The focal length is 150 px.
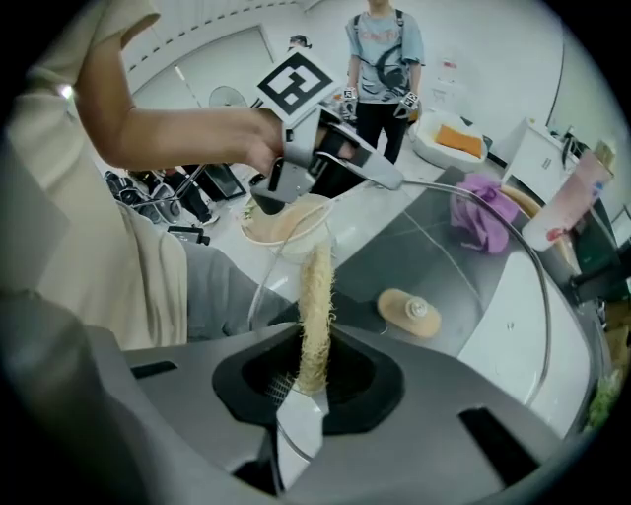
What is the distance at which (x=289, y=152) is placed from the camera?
0.423ft

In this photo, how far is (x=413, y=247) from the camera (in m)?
0.184

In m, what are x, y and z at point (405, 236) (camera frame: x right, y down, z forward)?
(0.129, -0.023, 0.195)

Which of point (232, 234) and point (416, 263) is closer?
point (416, 263)

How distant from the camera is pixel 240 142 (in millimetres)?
126

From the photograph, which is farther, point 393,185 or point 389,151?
point 389,151

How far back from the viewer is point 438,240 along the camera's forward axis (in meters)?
0.176

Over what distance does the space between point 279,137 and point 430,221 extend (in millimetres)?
232

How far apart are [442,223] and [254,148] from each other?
0.270m

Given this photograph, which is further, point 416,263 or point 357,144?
point 416,263

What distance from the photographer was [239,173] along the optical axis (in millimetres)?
2209

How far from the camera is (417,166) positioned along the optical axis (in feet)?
4.546

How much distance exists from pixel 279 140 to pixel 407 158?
82.02 inches

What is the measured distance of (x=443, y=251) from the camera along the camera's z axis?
167mm

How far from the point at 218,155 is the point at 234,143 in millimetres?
23

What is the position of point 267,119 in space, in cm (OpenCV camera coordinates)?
(-4.8, -13.3, 11.8)

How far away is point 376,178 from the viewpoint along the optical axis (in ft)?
0.482
